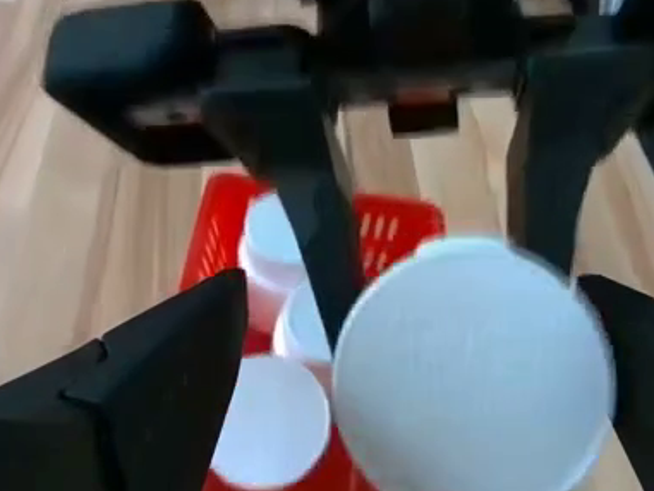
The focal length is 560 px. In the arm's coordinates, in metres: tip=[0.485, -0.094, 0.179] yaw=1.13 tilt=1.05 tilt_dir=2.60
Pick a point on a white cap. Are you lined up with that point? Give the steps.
White cap: at (472, 364)
Going straight down, the gripper lands at: (420, 302)
Gap right in the image ≈ 0.004 m
Gap up in the image ≈ -0.019 m
Image right, in the arm's axes = (cos(yaw), sin(yaw)) = (cos(1.13), sin(1.13)) = (0.427, 0.904)
Image up, in the arm's axes = (-sin(yaw), cos(yaw)) = (-0.904, 0.427)
Move = gap right · image right + gap up · image up = 0.004 · (0.427, 0.904) + (-0.019) · (-0.904, 0.427) = (0.019, -0.004) m
Target = tip + move = (0.485, -0.094) + (0.019, -0.004) = (0.504, -0.098) m
Length of the move = √(0.019² + (-0.004)²) = 0.019 m
Lined up (within 0.02 m)? 0.019 < 0.02, so yes
